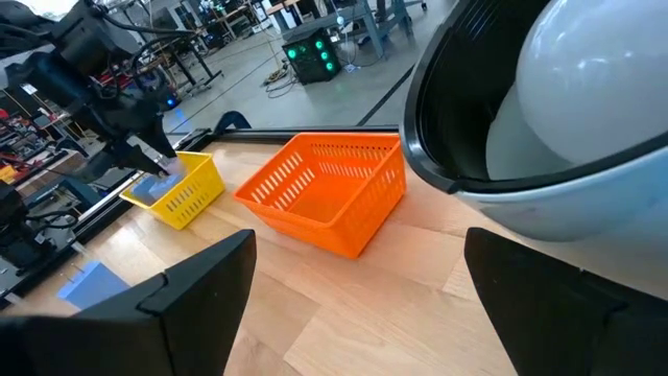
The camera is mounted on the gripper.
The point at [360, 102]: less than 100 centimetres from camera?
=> Nope.
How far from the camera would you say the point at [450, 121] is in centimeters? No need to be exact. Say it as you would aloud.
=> Thirteen centimetres.
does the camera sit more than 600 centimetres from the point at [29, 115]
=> Nope.
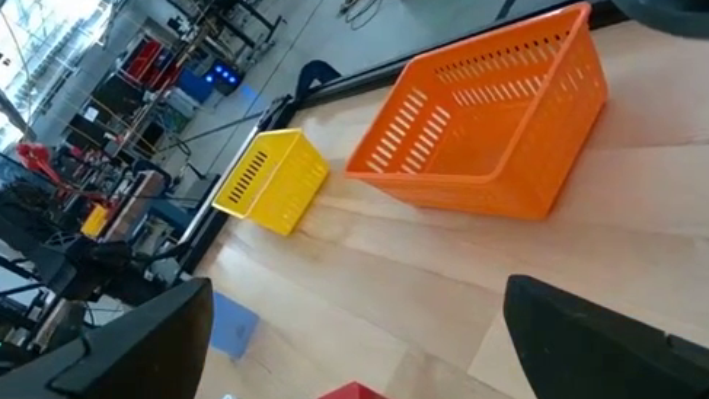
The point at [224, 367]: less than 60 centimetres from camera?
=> Yep.
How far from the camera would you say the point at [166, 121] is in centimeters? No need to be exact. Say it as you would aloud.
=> Four hundred twenty-four centimetres.
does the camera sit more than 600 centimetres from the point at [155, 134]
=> Nope.
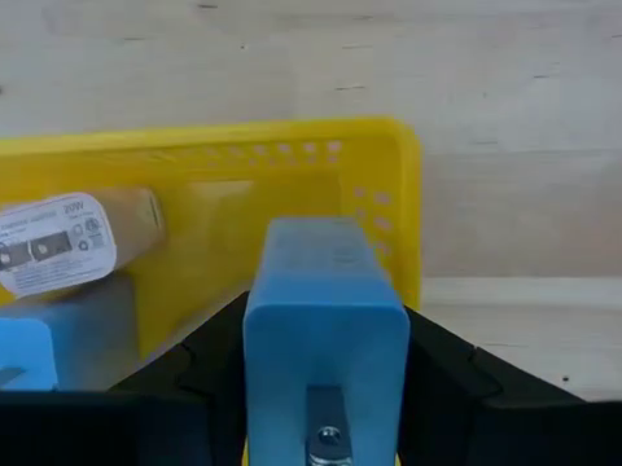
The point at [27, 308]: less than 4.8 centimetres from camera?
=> Nope.
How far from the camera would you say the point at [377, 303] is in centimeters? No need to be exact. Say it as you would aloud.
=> Seven centimetres.
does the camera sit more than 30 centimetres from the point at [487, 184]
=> Nope.
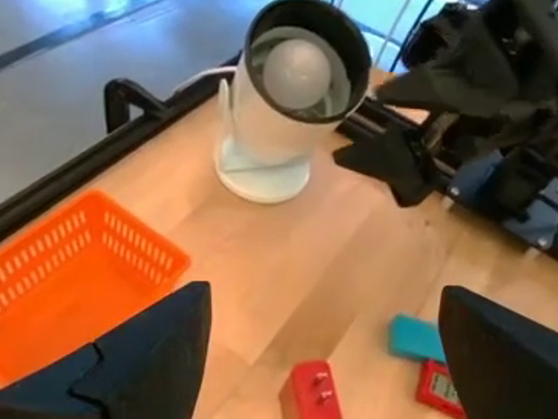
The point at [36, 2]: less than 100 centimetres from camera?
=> Nope.
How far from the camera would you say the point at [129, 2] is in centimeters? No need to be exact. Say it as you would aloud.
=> Two hundred thirty-six centimetres.
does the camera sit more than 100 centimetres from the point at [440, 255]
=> Nope.
